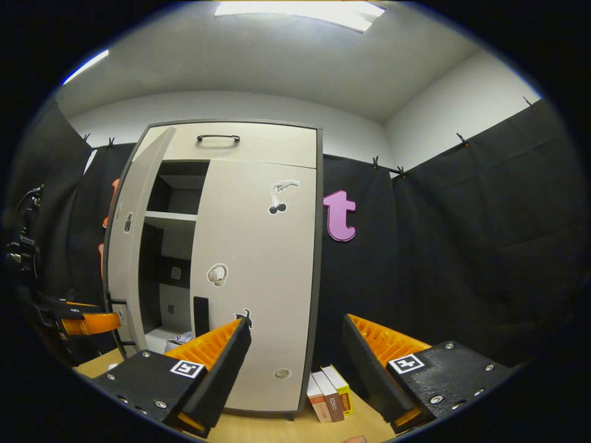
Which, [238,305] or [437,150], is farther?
[437,150]

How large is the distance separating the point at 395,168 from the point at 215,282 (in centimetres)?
124.8

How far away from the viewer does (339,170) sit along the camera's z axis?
1015mm

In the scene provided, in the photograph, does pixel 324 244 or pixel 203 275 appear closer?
pixel 203 275

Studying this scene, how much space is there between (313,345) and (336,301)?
500 millimetres

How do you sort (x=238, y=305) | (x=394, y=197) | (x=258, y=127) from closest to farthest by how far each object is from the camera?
(x=238, y=305)
(x=258, y=127)
(x=394, y=197)

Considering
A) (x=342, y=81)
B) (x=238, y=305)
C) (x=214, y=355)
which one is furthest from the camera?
(x=342, y=81)

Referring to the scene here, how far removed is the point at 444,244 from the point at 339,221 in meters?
0.537

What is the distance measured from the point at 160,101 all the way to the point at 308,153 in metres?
2.460

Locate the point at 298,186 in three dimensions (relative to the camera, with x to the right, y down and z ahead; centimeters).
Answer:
(0.8, -8.9, 43.5)

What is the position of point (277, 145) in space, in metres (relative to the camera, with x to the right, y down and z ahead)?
(-0.044, -0.218, 0.460)

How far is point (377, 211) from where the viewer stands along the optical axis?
97.8 cm

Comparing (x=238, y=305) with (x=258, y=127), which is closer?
(x=238, y=305)

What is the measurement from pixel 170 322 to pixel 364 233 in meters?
0.992

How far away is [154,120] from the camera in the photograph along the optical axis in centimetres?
140.9

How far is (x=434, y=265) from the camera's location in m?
0.727

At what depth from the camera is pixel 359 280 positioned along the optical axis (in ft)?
2.810

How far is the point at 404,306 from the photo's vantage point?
79.8cm

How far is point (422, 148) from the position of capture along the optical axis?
4.275ft

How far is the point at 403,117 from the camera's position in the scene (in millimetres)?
1536

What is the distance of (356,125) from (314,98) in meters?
0.557

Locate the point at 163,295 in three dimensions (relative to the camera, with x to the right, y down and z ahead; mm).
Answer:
(-505, 319, 572)

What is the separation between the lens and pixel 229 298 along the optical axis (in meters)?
0.345
